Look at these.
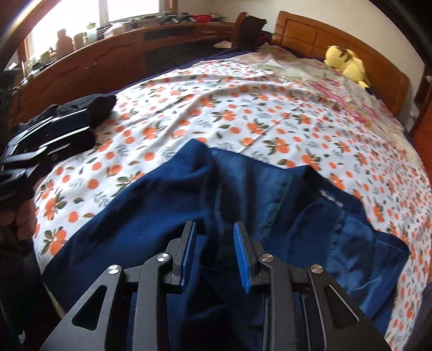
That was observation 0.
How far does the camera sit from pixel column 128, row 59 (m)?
0.707 m
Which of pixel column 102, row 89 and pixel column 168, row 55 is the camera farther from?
Pixel column 168, row 55
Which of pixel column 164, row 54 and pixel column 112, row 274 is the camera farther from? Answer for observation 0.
Pixel column 164, row 54
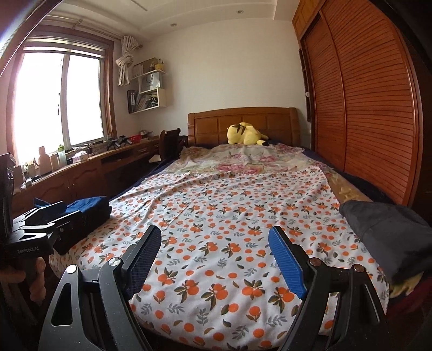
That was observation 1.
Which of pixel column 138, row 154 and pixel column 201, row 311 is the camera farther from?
Pixel column 138, row 154
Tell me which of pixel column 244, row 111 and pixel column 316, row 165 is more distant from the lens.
Pixel column 244, row 111
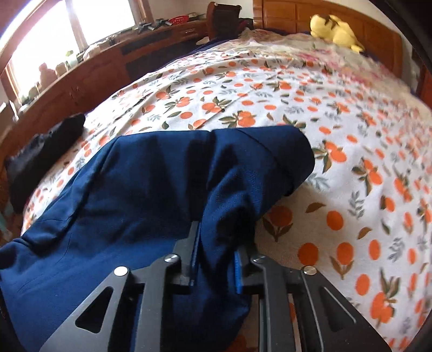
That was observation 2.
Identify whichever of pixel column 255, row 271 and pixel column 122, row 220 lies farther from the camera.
Pixel column 122, row 220
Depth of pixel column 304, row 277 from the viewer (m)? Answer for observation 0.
0.063 m
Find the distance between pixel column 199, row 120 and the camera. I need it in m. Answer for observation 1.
2.096 m
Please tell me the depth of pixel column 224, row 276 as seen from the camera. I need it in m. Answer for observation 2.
0.089 m
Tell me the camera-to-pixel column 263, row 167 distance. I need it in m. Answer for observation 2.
0.104 m
